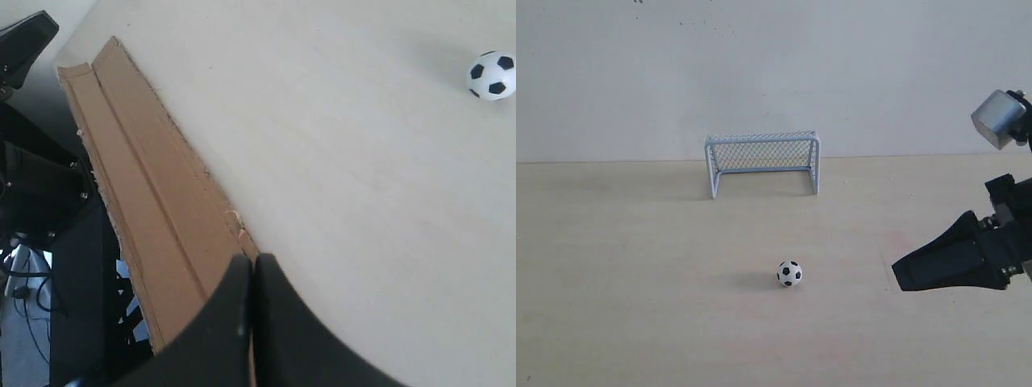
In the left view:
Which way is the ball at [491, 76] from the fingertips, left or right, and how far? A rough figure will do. 17 cm right
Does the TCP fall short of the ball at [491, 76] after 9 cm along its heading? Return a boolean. true
